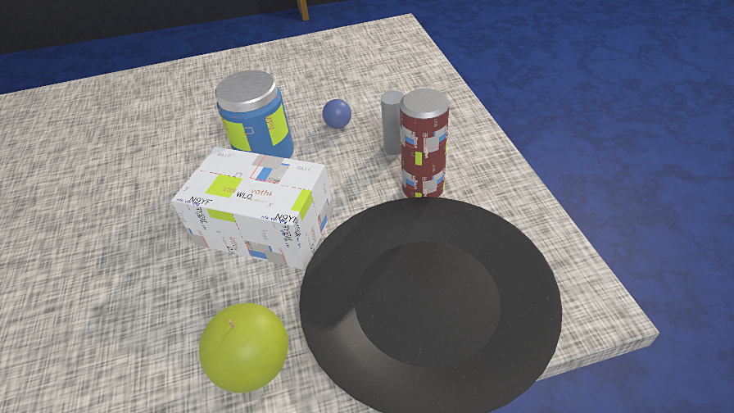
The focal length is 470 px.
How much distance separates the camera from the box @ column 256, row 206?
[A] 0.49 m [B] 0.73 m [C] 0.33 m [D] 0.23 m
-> [A]
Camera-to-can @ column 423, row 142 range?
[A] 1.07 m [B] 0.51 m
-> [B]
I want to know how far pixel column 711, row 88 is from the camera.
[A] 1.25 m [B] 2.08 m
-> [B]
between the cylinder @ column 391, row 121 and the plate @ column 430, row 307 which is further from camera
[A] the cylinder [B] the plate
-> [A]
